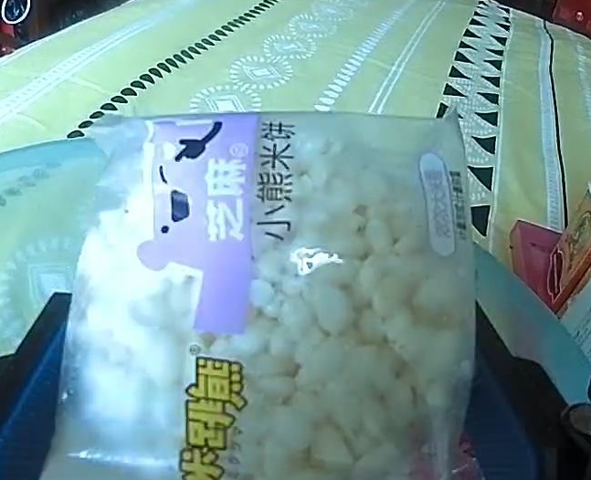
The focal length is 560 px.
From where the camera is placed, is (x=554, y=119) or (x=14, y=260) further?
(x=554, y=119)

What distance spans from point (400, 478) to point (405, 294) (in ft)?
0.101

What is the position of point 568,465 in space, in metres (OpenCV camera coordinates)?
(0.040, 0.034, 0.071)

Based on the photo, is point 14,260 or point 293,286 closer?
point 293,286

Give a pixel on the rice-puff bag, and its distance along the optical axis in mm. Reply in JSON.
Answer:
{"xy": [290, 317], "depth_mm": 89}

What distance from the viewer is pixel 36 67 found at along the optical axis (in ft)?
1.734

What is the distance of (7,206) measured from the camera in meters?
0.369

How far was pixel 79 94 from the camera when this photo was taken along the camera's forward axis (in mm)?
511

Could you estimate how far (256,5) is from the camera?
31.14 inches

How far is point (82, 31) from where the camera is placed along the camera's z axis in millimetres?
607

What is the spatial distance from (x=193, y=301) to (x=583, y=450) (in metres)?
0.065

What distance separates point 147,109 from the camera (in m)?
0.524

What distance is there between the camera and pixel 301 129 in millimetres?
102

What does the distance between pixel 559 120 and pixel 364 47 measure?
0.304 meters

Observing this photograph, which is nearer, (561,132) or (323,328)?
(323,328)

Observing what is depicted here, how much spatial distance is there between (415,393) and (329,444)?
0.016m

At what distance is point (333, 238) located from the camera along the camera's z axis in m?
0.093

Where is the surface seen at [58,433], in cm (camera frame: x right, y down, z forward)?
(-3.8, 3.3, 8.3)
